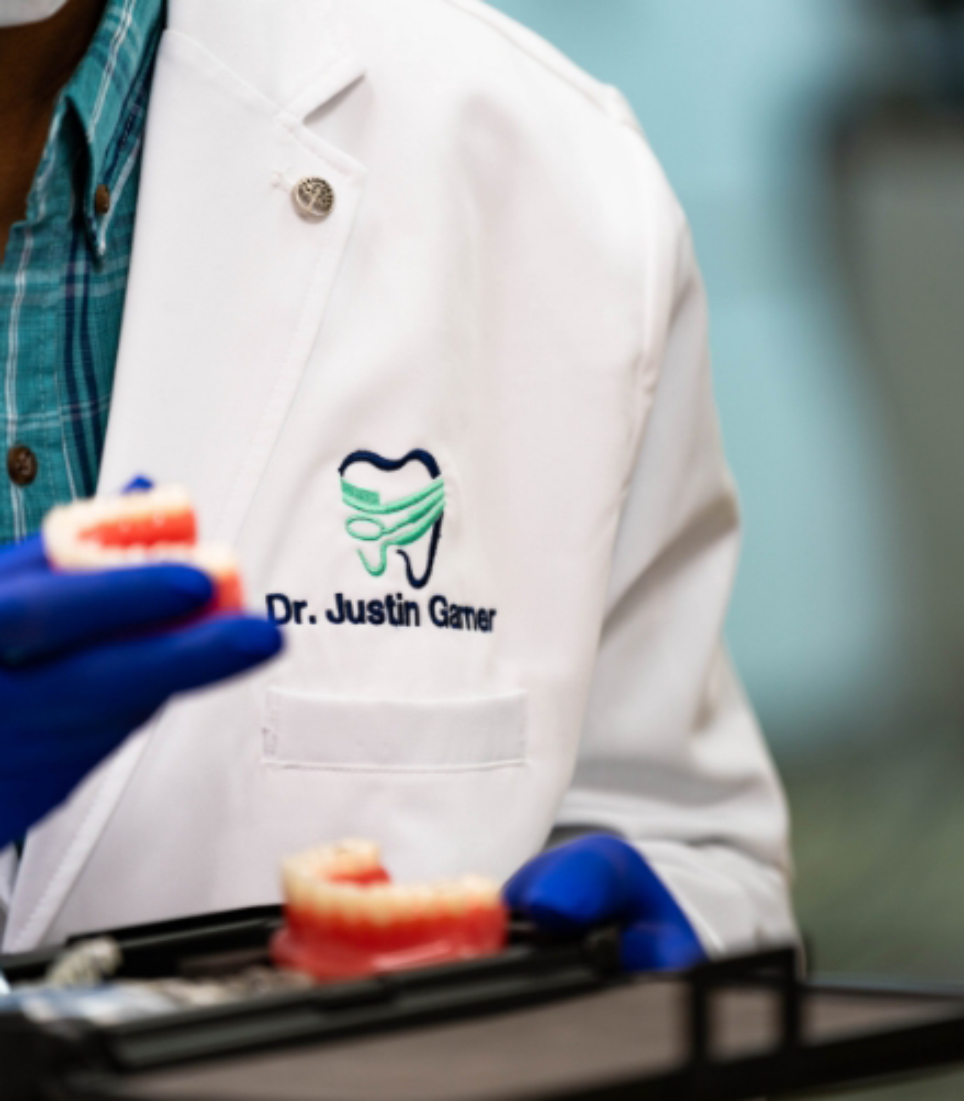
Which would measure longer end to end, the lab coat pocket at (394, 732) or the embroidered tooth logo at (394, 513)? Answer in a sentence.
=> In the comparison of the lab coat pocket at (394, 732) and the embroidered tooth logo at (394, 513), the larger is the lab coat pocket.
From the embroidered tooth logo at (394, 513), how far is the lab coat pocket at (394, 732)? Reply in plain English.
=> Straight-line distance, the embroidered tooth logo at (394, 513) to the lab coat pocket at (394, 732): 0.11m.
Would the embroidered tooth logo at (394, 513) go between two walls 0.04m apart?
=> no
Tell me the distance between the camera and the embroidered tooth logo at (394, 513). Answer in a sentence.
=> The depth of the embroidered tooth logo at (394, 513) is 1.23m.
